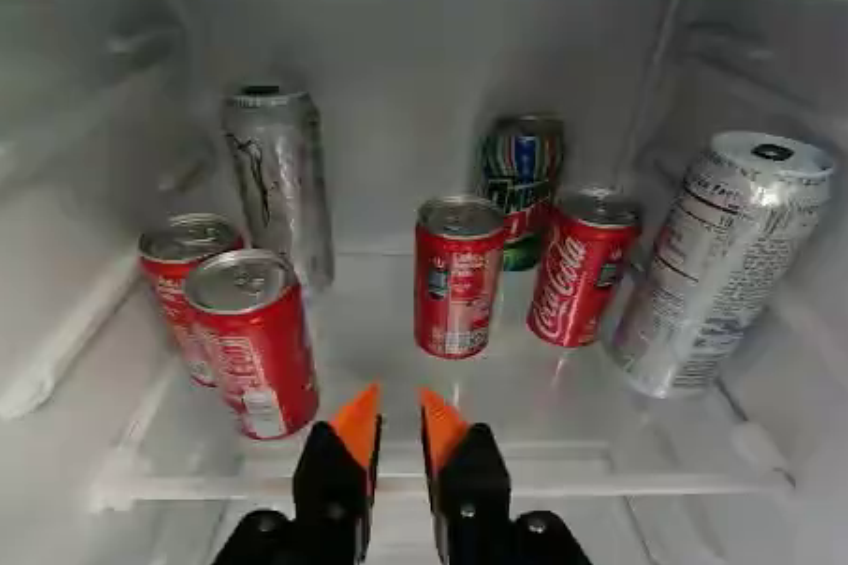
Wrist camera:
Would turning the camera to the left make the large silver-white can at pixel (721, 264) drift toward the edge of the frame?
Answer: Yes.
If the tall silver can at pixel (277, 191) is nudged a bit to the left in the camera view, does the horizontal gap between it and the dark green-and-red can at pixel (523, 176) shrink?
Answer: No.
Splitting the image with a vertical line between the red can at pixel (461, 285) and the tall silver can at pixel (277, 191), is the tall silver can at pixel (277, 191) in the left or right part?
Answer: Left.
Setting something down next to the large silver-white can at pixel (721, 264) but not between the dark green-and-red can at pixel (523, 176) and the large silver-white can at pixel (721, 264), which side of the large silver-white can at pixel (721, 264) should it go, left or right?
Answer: Right.
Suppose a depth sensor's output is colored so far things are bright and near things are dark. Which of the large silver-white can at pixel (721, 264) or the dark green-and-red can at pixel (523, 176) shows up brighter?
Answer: The dark green-and-red can.
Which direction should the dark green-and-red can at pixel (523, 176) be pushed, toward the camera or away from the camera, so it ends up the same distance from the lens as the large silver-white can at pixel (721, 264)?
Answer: Toward the camera.
